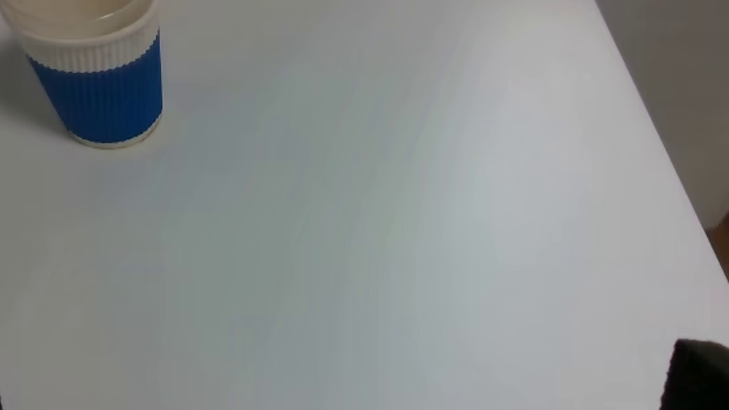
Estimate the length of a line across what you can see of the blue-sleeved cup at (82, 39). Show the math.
Real size ≈ 6.9 cm
Edge pixels: (23, 49), (159, 27)
Apparent size = √((159 - 23)² + (49 - 27)²) = 138 px
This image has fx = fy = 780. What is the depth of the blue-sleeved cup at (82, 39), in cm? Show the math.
Depth = focal length · real size / apparent size = 780 · 6.9 / 138 = 39.0 cm
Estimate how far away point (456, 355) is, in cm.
39.6
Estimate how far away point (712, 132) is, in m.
1.034
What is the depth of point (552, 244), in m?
0.439
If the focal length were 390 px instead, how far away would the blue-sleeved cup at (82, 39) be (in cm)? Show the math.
Depth = focal length · real size / apparent size = 390 · 6.9 / 138 = 19.5 cm
